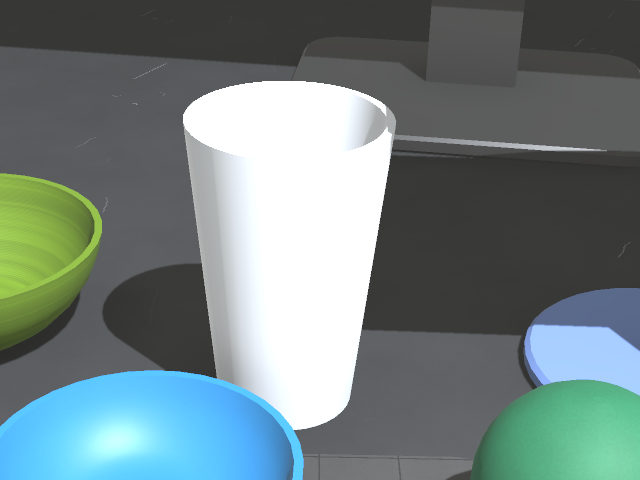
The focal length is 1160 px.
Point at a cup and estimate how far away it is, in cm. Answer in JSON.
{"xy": [288, 234], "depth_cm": 37.4}
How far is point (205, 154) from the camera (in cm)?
37.2
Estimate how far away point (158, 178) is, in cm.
60.7
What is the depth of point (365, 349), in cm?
47.0
